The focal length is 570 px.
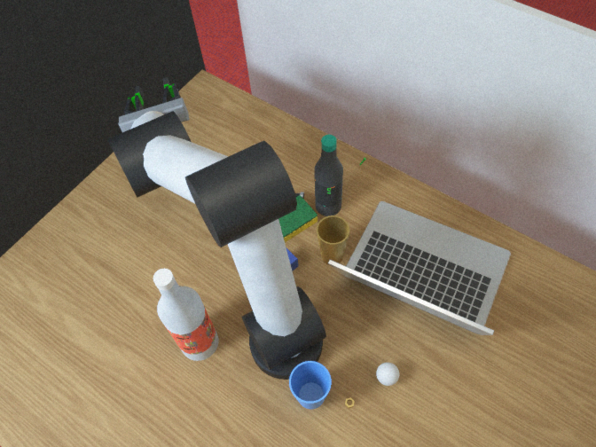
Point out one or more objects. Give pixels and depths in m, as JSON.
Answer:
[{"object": "bottle", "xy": [328, 178], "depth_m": 1.154}, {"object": "ball", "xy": [388, 373], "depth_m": 1.045}, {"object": "laptop", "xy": [428, 266], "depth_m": 1.187}]

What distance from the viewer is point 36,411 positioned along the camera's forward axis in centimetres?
107.8

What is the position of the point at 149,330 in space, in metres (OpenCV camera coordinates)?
(-0.303, 0.218, 1.154)

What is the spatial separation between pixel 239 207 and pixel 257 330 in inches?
12.87

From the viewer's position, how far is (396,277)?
1.18 meters

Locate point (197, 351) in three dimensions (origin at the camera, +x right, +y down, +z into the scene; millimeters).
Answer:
(-190, 243, 1072)

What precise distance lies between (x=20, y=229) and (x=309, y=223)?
64.4 cm

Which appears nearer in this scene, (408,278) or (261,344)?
(261,344)

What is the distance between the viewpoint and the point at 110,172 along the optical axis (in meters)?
1.37

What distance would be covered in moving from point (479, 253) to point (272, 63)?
2.760 ft

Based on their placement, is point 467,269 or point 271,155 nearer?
point 271,155

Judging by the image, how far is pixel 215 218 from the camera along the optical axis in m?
0.73

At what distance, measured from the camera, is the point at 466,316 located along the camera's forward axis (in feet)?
3.70

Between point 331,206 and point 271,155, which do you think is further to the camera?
point 331,206

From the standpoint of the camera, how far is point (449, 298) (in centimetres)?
114.8

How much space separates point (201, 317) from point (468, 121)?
31.50 inches

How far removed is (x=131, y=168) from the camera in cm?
90.8

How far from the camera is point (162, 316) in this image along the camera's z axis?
95.5 centimetres
